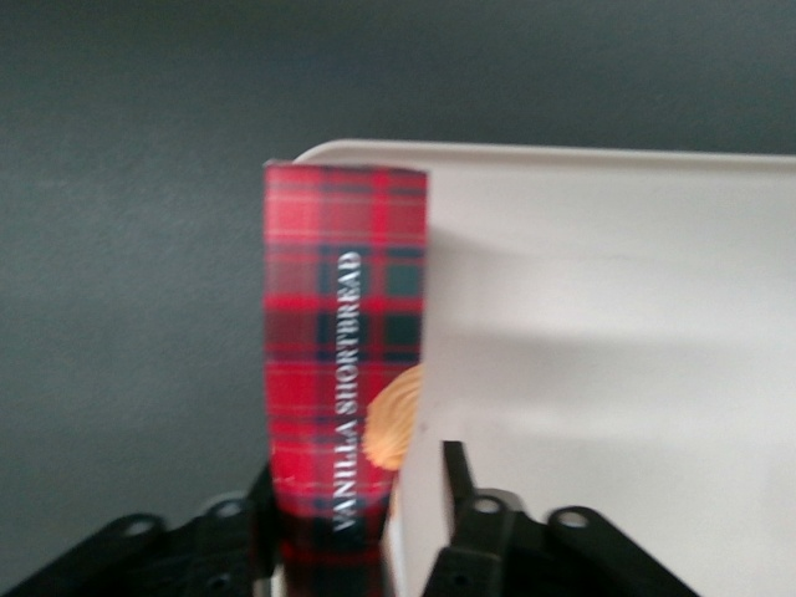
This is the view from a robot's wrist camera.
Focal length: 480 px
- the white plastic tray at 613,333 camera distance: 24 centimeters
